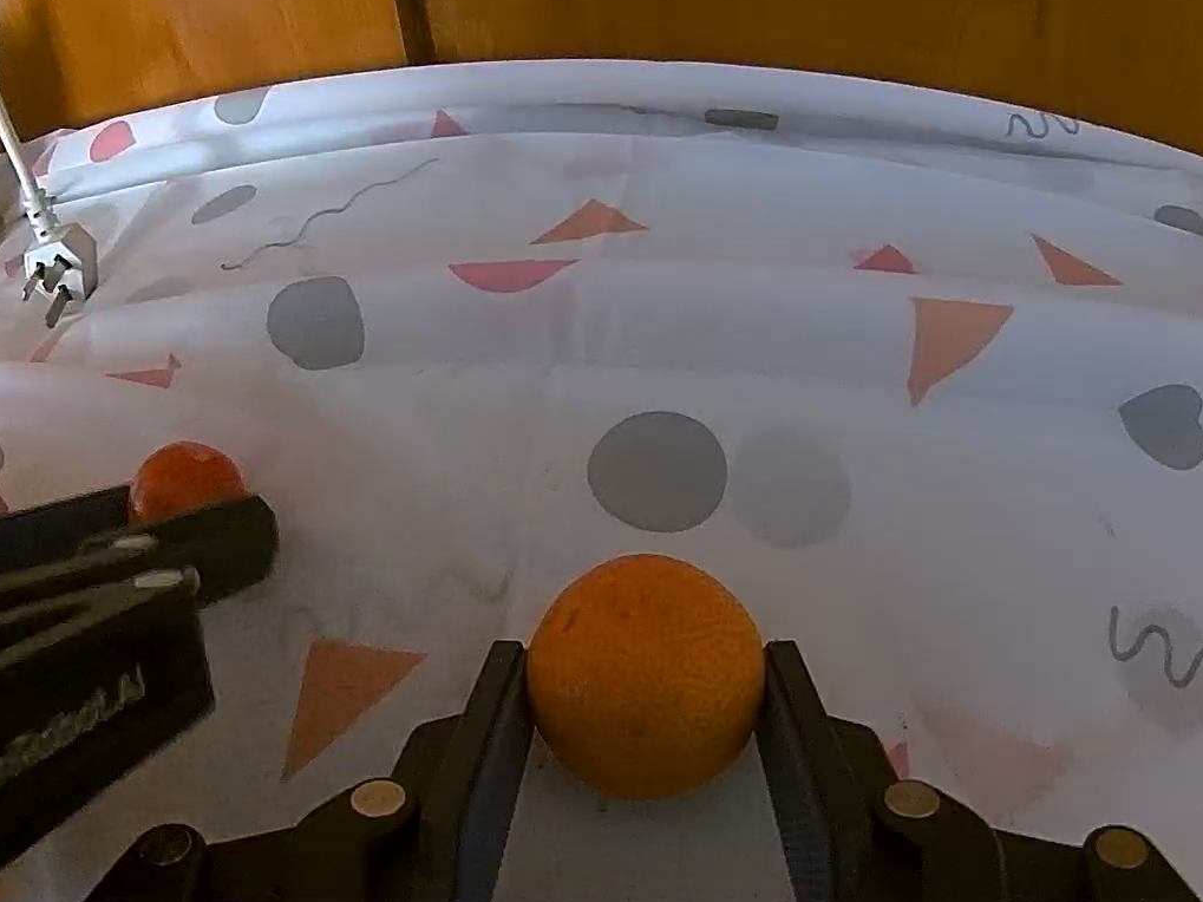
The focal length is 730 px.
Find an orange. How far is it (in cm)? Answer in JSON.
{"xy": [647, 673], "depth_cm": 9.8}
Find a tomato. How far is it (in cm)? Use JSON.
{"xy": [187, 478], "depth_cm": 13.7}
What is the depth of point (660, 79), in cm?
25.7
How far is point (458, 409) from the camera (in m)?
0.171
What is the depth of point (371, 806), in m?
0.074
